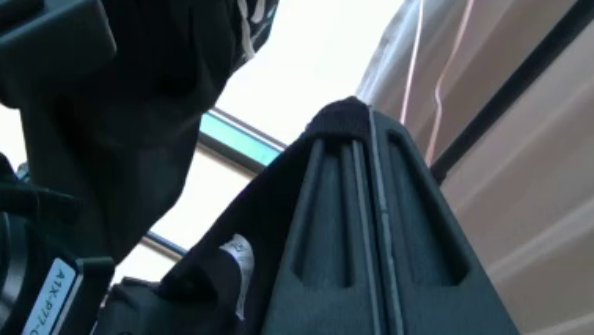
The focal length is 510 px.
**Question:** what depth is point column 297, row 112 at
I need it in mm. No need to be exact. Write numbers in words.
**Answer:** One thousand three hundred fifty-four millimetres

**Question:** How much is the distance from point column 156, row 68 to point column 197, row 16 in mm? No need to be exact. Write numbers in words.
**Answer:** Sixty-two millimetres

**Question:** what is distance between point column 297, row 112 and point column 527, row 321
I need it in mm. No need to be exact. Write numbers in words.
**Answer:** Seven hundred fifty-one millimetres

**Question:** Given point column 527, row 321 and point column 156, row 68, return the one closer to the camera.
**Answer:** Point column 156, row 68

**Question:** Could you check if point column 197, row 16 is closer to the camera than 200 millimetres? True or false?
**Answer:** False

